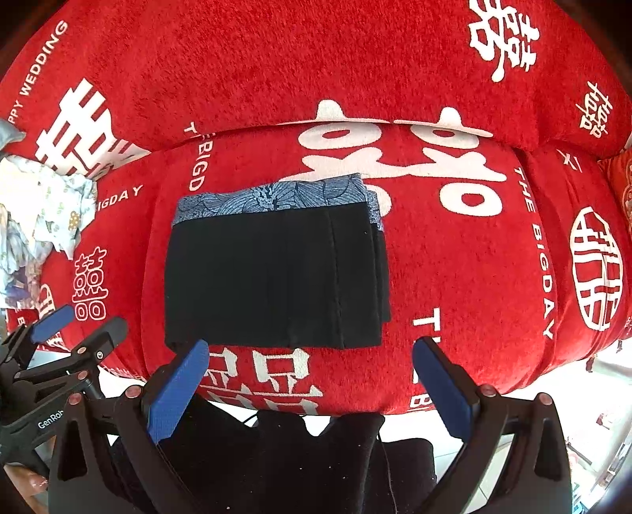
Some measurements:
### From the camera's viewpoint, is point x=440, y=215 closer in than point x=152, y=163?
(A) No (B) Yes
(B) Yes

### Please tell me the depth of point x=480, y=210 as seen from the camera.
(A) 30 centimetres (B) 182 centimetres (C) 100 centimetres (D) 55 centimetres
(A) 30 centimetres

### What's the camera's distance to point x=459, y=210?
(A) 108 centimetres (B) 203 centimetres (C) 31 centimetres (D) 58 centimetres
(C) 31 centimetres

### What depth would a depth sensor at the camera report for point x=244, y=225?
(A) 6 centimetres (B) 13 centimetres (C) 60 centimetres (D) 28 centimetres
(D) 28 centimetres

### Estimate, in the real 3D scene, the distance from point x=228, y=280 to point x=244, y=225.
(A) 4 centimetres (B) 7 centimetres
(B) 7 centimetres

### please estimate depth for point x=228, y=280
(A) 28 centimetres (B) 60 centimetres (C) 130 centimetres
(A) 28 centimetres

